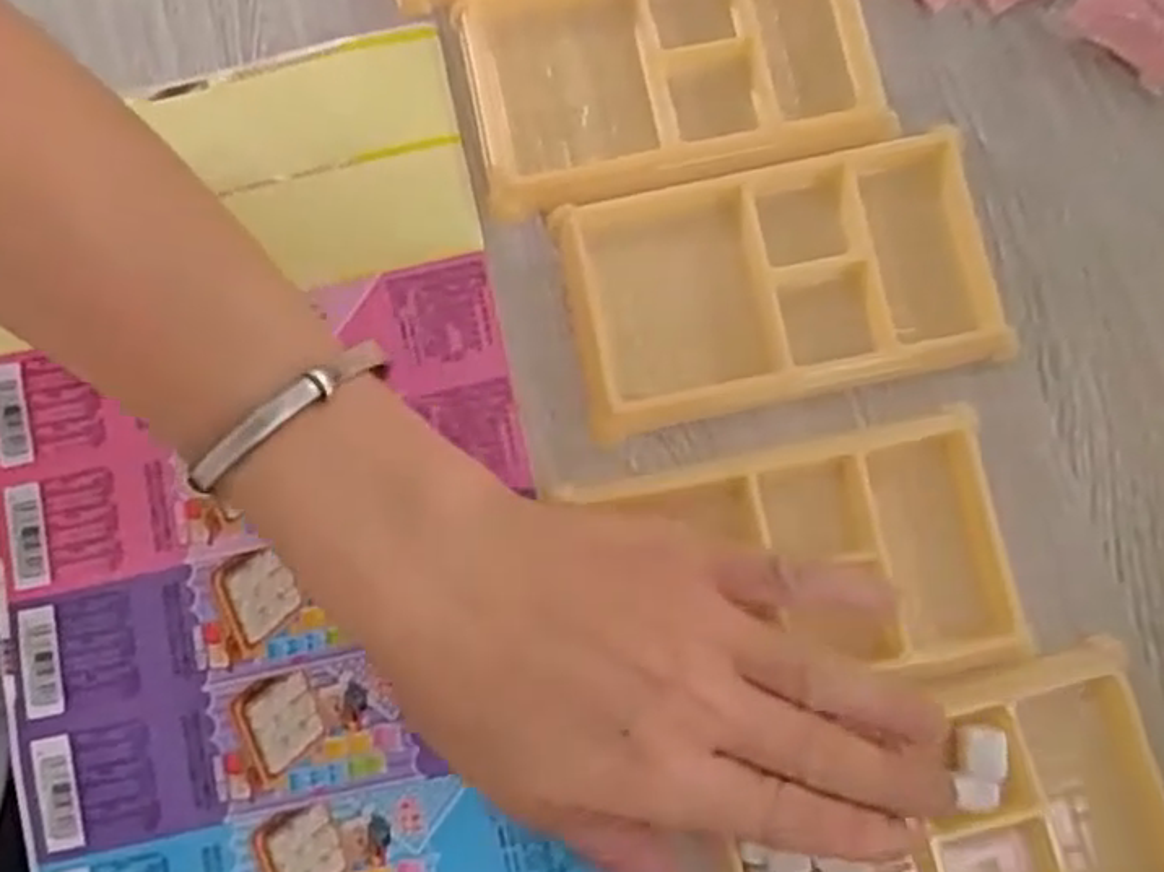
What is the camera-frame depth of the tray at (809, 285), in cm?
33.1
